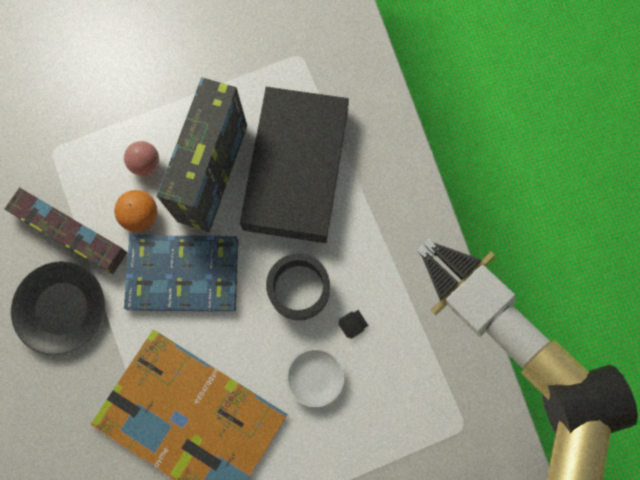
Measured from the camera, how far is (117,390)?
111.4 centimetres

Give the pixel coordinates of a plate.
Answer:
[57, 308]

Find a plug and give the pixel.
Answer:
[353,324]

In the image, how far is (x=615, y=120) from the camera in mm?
1960

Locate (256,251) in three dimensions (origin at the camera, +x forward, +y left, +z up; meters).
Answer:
(1.173, 0.101, -0.018)

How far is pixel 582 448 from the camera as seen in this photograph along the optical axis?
728 millimetres

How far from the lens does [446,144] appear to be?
76.81 inches

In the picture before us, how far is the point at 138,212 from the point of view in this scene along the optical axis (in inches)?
44.44

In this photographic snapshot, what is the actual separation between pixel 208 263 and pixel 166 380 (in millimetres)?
189

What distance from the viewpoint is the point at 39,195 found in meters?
1.20

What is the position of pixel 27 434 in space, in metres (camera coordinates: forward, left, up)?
(1.114, 0.443, -0.295)

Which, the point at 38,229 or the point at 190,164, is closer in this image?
the point at 190,164

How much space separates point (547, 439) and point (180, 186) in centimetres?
118.7

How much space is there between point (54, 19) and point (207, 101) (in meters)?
0.40

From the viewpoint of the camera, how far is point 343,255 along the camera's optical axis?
1.17m

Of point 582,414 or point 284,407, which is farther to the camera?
point 284,407

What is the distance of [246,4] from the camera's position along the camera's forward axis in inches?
50.14

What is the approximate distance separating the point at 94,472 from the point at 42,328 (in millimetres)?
235

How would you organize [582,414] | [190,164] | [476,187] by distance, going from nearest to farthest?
[582,414]
[190,164]
[476,187]
